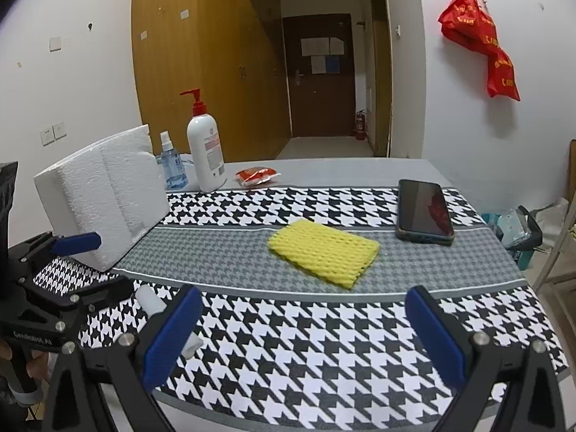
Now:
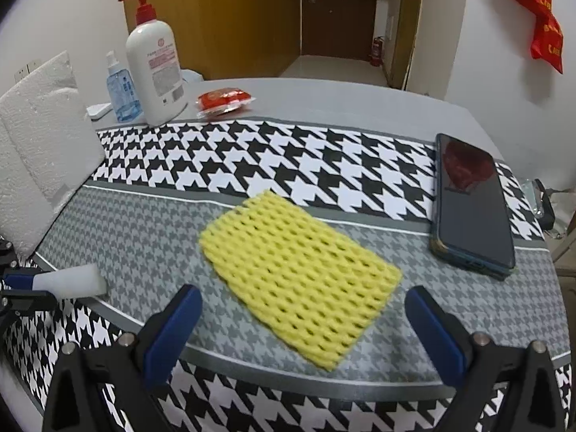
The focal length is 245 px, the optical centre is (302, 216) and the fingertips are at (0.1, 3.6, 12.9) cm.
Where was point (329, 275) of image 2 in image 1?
[340, 249]
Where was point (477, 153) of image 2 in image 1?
[428, 185]
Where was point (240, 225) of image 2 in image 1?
[290, 233]
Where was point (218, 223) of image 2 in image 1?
[275, 235]
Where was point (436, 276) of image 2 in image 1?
[402, 247]
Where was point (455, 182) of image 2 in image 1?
[410, 202]
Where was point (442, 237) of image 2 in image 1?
[401, 227]
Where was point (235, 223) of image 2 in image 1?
[288, 233]
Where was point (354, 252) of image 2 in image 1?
[353, 237]
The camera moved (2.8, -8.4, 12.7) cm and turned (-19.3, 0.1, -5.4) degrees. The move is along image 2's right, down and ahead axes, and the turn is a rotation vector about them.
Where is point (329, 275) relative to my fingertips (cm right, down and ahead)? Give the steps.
Same point in image 1: (340, 249)
Lens distortion: small
Corrected for the turn = (340, 249) rotated by (19.3, -0.1, 5.4) degrees = (341, 169)
Shift in y = 169 - 275 = -106 px
Pixels from centre = 169 - 216 = -47 px
Depth = (focal length · move down - pixels from centre · move ahead) / shift = (245 · (-8.4) - (-47) · 12.7) / (-106) = (-2058 - (-596.9)) / (-106) = -1461.1 / (-106) = 13.8 cm
Right of the camera = (x - centre x) · depth / focal length = (329 - 302) · 13.8 / 245 = 1.5 cm
Down from the camera = (y - centre y) · depth / focal length = (275 - 216) · 13.8 / 245 = 3.3 cm
Offset = (right, down, depth) - fingertips = (1.5, 3.3, 13.8) - (0.1, 3.6, 12.9) = (1.4, -0.3, 0.9) cm
Between the fingers? maybe
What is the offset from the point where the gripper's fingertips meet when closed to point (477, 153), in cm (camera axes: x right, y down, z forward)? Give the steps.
Same point in image 1: (428, 185)
Lens distortion: too large to triangulate
Depth by eye ≈ 21.3 cm
Right of the camera ≈ 19.4 cm
Down from the camera ≈ -6.9 cm
Offset = (right, down, depth) - fingertips = (19.4, -6.9, 21.3) - (0.1, 3.6, 12.9) = (19.3, -10.5, 8.4) cm
Between the fingers? no
